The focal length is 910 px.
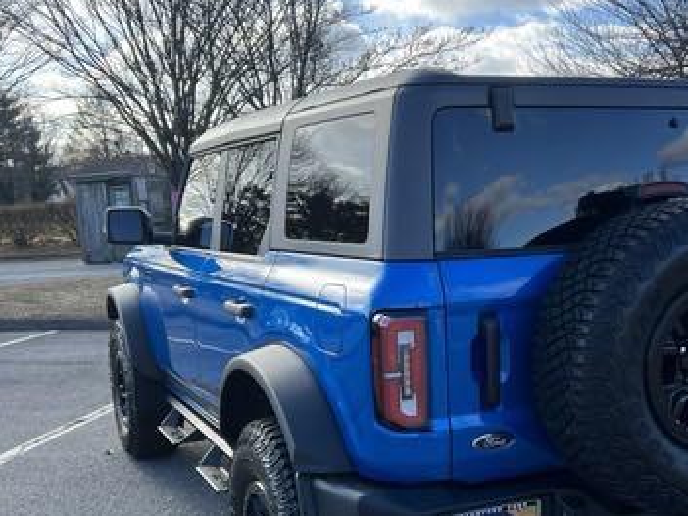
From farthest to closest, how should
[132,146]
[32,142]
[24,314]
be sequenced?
[32,142], [132,146], [24,314]

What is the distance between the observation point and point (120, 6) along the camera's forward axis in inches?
784

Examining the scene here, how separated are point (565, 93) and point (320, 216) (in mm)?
921

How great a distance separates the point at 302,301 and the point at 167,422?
2.46m

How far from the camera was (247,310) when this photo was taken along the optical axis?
340 cm

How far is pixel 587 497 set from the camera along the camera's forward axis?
103 inches

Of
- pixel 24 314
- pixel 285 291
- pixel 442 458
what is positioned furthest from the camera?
pixel 24 314

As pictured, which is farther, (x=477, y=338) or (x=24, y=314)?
(x=24, y=314)

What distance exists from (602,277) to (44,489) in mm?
3946

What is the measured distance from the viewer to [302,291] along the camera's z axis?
2.97 m

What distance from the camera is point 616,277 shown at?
7.91ft

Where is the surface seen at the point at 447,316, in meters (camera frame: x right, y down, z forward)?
(0.30, 0.17, 2.57)

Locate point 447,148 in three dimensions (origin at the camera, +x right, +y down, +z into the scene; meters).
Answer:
(0.31, -0.33, 2.75)

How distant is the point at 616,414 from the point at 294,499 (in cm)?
105

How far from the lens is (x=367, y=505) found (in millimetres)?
2546

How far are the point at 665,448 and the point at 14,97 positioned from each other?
32.4m

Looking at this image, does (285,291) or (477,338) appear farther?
(285,291)

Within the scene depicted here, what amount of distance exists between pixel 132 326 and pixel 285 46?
14.6 m

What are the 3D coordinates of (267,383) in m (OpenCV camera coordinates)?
(-0.24, 0.40, 2.92)

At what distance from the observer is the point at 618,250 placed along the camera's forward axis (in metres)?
2.46

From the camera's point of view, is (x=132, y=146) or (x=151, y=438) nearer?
(x=151, y=438)

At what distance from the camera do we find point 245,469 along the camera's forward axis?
3106 millimetres

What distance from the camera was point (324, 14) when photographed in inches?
751
